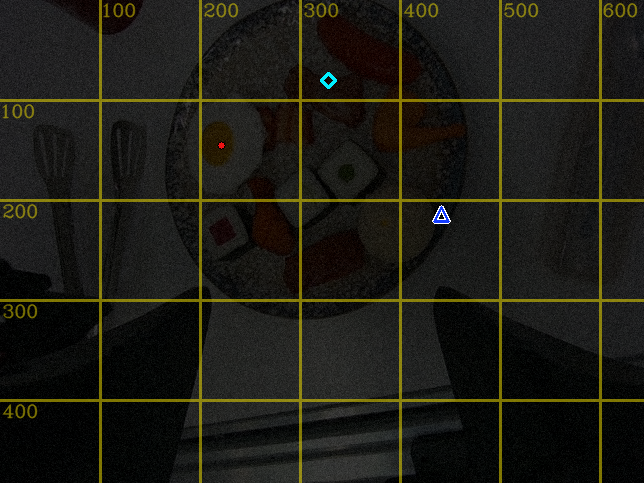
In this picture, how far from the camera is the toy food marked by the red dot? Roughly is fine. About 0.35 m
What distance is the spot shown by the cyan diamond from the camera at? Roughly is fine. About 0.33 m
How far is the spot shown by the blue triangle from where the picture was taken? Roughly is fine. About 0.30 m
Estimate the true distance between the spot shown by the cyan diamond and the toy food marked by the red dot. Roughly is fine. About 0.11 m
